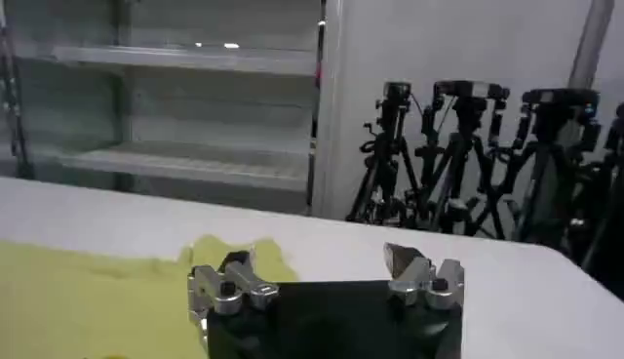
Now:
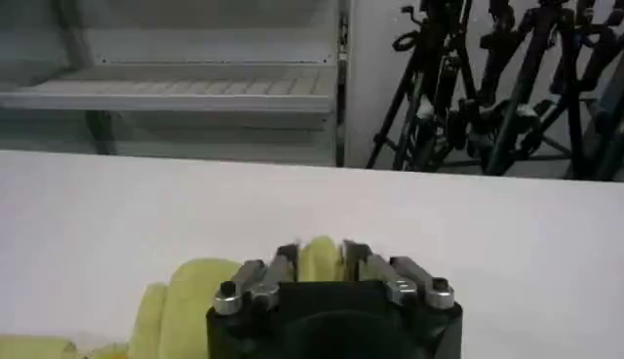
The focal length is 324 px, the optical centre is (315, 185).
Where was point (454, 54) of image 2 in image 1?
[394, 158]
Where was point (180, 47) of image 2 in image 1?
[200, 135]
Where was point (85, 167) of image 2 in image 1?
[146, 197]
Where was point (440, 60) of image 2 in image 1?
[384, 162]
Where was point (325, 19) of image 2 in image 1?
[311, 125]
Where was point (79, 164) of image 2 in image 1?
[143, 195]
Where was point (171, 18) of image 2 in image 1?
[197, 114]
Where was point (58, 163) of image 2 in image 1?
[131, 194]
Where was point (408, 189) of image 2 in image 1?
[318, 221]
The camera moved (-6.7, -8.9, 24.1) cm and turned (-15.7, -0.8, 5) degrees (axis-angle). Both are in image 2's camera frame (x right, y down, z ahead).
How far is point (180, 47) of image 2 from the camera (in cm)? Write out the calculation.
Match in image 1: (200, 135)
Lens distortion: small
Corrected for the turn = (200, 135) rotated by (15.7, 0.8, -5) degrees = (188, 50)
Parallax in x = 188 - 180 = 8 px, too small to triangulate
Estimated depth ≈ 109.6 cm
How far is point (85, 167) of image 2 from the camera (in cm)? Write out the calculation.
Match in image 1: (146, 197)
Lens distortion: small
Corrected for the turn = (146, 197) rotated by (15.7, 0.8, -5) degrees = (146, 122)
Parallax in x = 146 - 85 = 61 px
Pixels from centre = 146 - 315 = -169 px
Depth = (focal length × move right - pixels from centre × move ahead) / parallax = (324 × (-6.7) - (-169) × 24.1) / 61 = (-2170.8 - (-4072.9)) / 61 = 1902.1 / 61 = 31.2 cm
